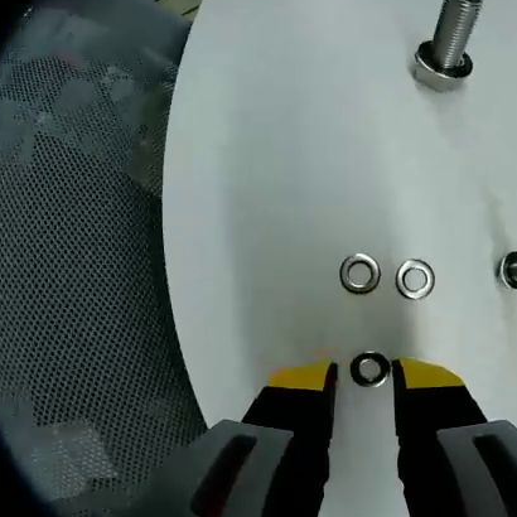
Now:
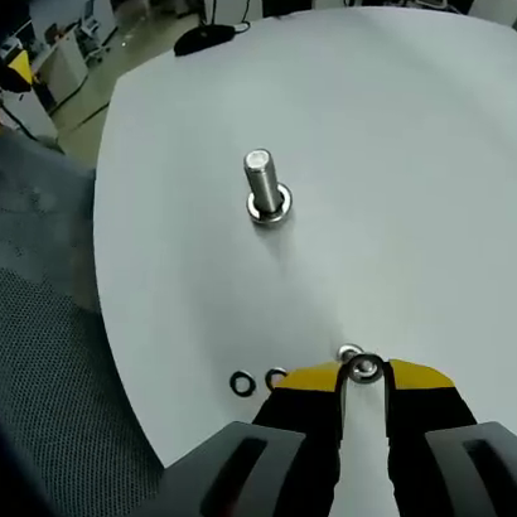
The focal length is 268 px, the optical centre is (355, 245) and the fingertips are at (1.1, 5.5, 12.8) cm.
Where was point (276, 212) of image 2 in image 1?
[452, 70]
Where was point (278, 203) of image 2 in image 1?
[457, 62]
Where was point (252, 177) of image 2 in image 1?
[453, 7]
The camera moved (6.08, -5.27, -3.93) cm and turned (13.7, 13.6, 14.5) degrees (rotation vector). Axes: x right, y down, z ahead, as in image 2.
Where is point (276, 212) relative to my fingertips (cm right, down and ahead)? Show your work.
In image 1: (452, 70)
Lens distortion: too large to triangulate
Depth ≈ 19.3 cm
Right of the camera = (x - centre x) × depth / focal length = (276 - 355) × 19.3 / 268 = -5.7 cm
Down from the camera = (y - centre y) × depth / focal length = (212 - 245) × 19.3 / 268 = -2.4 cm
From the fingertips = (right, down, depth) - fingertips = (-5.7, -2.4, 19.3) - (1.1, 5.5, 12.8) = (-6.8, -7.9, 6.5) cm
Would the fingertips close on that exact spot? no
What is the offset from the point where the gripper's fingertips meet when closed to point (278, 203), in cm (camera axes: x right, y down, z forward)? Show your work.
In image 1: (457, 62)
Lens distortion: too large to triangulate
Depth ≈ 19.0 cm
Right of the camera ≈ -5.7 cm
Down from the camera ≈ -3.1 cm
From the fingertips = (right, down, depth) - fingertips = (-5.7, -3.1, 19.0) - (1.1, 5.5, 12.8) = (-6.8, -8.6, 6.2) cm
Would the fingertips close on that exact spot? no
